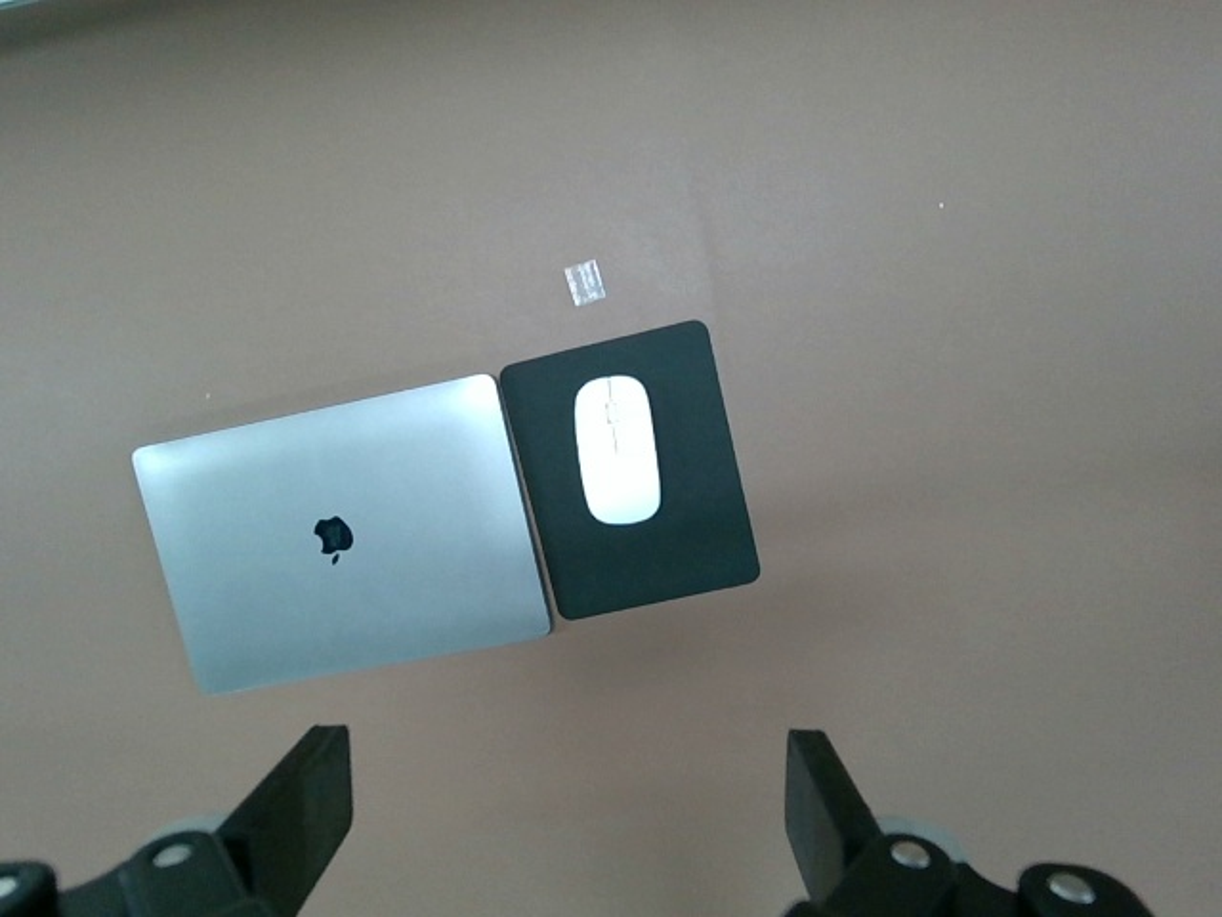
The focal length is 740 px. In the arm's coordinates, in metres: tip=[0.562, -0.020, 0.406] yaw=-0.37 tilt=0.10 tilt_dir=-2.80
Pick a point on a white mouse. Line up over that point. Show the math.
White mouse: pixel (613, 421)
Where the gripper would land: (646, 464)
Error right in the image: about -0.024 m
Error up in the image: about 0.034 m
Image right, in the arm's axes = (cos(yaw), sin(yaw)) = (cos(-0.37), sin(-0.37)) = (0.932, -0.362)
Image up, in the arm's axes = (-sin(yaw), cos(yaw)) = (0.362, 0.932)
Move = error right * image right + error up * image up = -0.024 * (0.932, -0.362) + 0.034 * (0.362, 0.932) = (-0.010, 0.040) m
Target = tip + move = (0.562, -0.020) + (-0.010, 0.040) = (0.552, 0.020) m
Length of the move = sqrt((-0.010)^2 + 0.040^2) = 0.041 m
Lined up before the move (within 0.02 m)? 0.041 >= 0.02, so no
